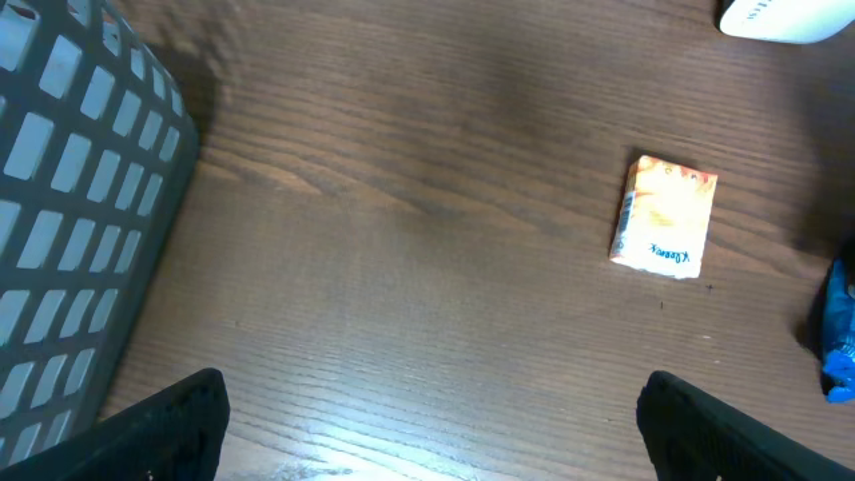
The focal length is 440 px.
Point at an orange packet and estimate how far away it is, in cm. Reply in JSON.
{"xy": [664, 217], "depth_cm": 29.4}
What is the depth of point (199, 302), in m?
0.31
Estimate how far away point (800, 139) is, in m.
0.33
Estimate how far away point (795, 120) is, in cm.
33.4
